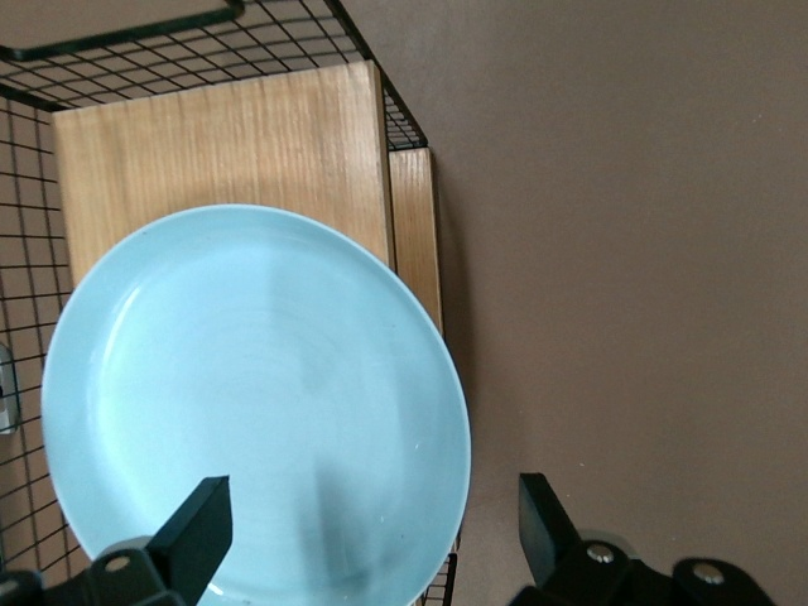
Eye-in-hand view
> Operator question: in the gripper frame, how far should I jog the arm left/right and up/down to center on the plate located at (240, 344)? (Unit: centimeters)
5.9 centimeters left, 3.8 centimeters up.
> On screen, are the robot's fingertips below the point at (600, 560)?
No.
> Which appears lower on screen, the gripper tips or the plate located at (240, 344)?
The gripper tips.
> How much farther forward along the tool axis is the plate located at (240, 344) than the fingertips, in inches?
1.8 inches.
